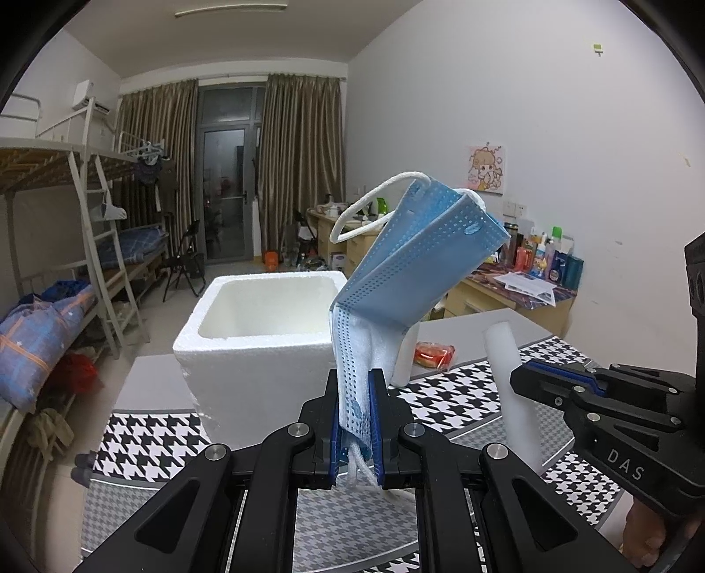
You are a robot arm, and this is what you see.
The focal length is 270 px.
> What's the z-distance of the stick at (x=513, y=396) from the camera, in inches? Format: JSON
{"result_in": 5.7}
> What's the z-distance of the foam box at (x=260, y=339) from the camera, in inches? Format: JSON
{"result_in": 8.0}
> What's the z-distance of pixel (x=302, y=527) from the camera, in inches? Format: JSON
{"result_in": 7.5}
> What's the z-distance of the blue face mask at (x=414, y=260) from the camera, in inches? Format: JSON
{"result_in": 4.6}
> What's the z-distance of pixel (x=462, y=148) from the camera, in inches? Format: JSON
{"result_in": 59.2}
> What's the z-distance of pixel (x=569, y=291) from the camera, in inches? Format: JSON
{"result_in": 36.4}
